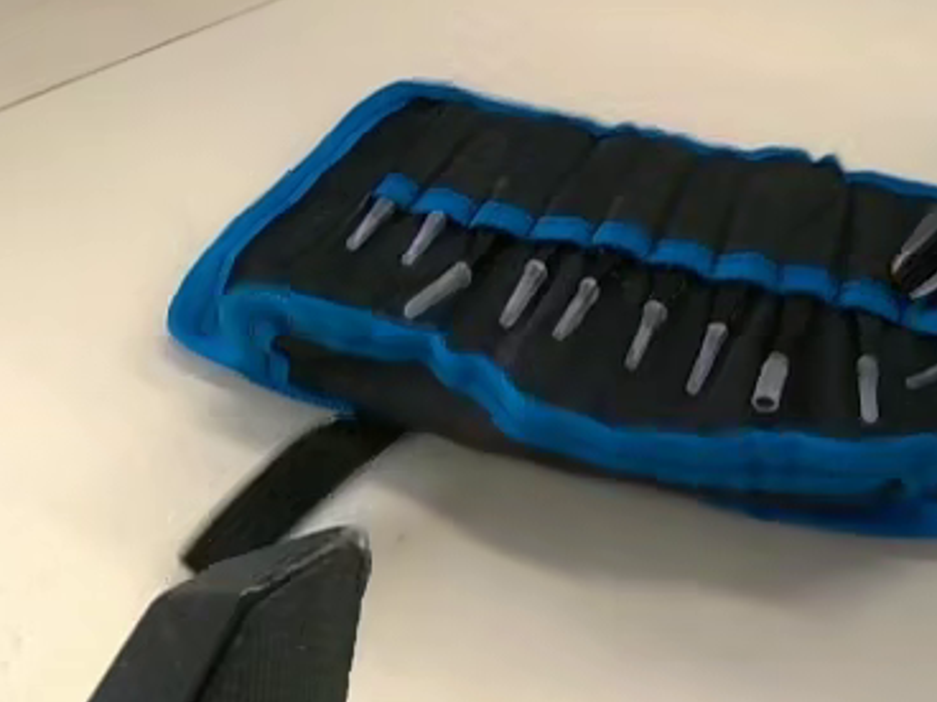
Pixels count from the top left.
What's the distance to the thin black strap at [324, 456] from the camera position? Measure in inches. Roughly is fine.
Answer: 9 in.
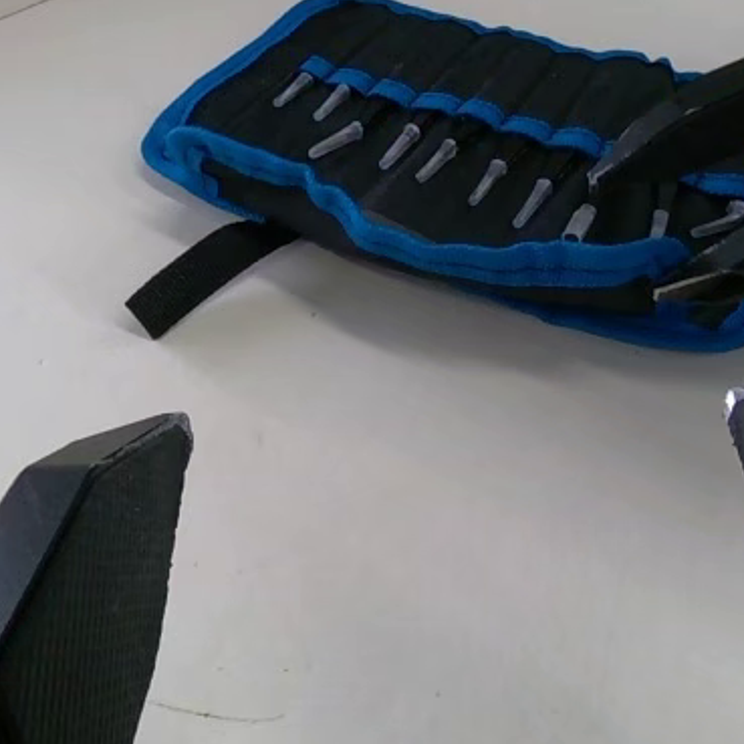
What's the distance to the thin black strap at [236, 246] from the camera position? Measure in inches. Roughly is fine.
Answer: 9 in.
